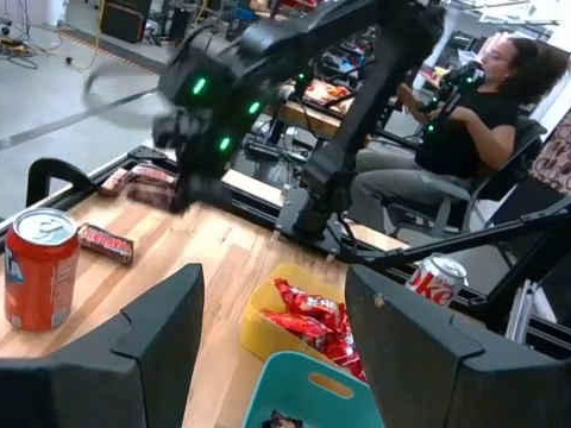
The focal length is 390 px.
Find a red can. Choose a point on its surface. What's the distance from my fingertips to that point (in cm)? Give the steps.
Where the fingertips would meet: pixel (279, 284), depth ≈ 11.0 cm
Red can: pixel (42, 253), depth ≈ 34.8 cm
Forward = object depth - fingertip depth = 34.8 - 11.0 = 23.8 cm
Right of the fingertips ≈ -19.3 cm
Down from the fingertips ≈ 1.4 cm
Straight-line distance = √(forward² + right² + down²) = √(23.8² + (-19.3)² + 1.4²) = 30.7 cm
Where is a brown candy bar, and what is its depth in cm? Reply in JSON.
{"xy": [120, 177], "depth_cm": 67.8}
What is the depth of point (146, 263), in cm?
54.8
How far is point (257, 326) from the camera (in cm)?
45.6
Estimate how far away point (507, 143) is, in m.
1.851
